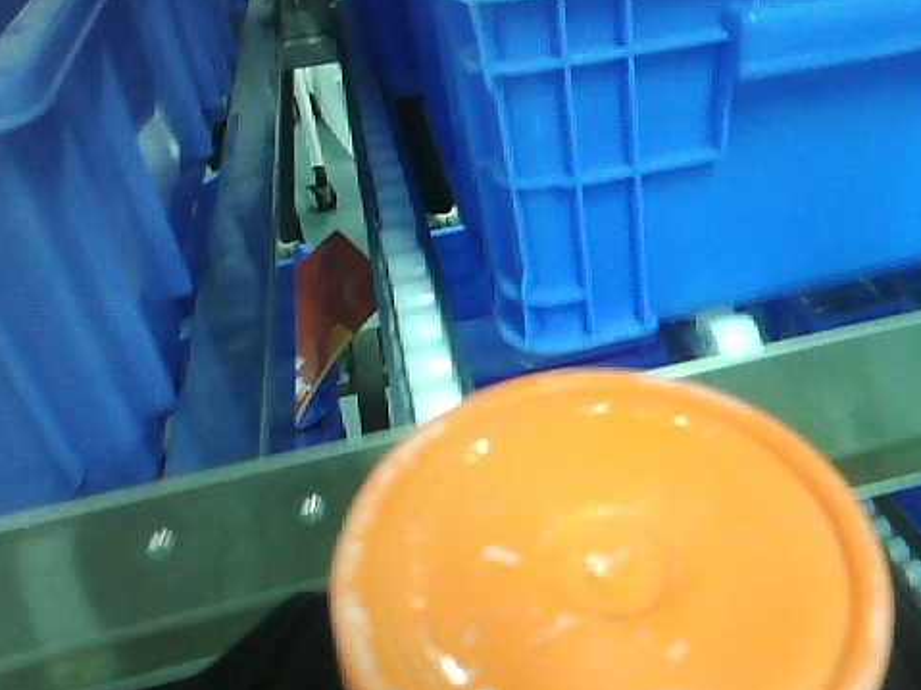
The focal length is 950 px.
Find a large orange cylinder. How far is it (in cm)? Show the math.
Location: (608, 594)
Edge pixels: (333, 627), (893, 627)
Size in pixels = 893 - 333 = 560 px
True size ~ 4.9 cm
Distance from the camera = focal length * true size / size in pixels = 950 * 4.9 / 560 = 8.3 cm
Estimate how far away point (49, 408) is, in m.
0.367
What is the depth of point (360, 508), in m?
0.093
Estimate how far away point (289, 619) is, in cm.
10.4
